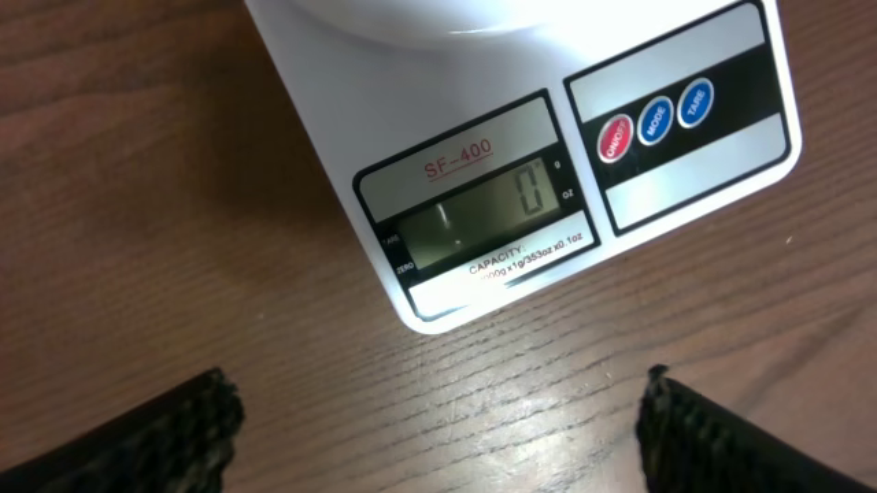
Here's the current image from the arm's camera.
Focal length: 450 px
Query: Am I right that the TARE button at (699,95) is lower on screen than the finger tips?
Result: no
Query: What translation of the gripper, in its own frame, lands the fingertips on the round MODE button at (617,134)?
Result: right: 2 inches, up: 2 inches, forward: 3 inches
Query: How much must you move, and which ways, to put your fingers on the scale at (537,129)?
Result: right: 1 inch, up: 2 inches, forward: 3 inches
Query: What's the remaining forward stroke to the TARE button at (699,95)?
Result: 3 inches
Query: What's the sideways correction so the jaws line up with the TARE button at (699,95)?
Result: right: 3 inches
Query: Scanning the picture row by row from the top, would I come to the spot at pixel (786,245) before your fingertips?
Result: yes
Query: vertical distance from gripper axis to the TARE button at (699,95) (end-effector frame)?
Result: up: 2 inches
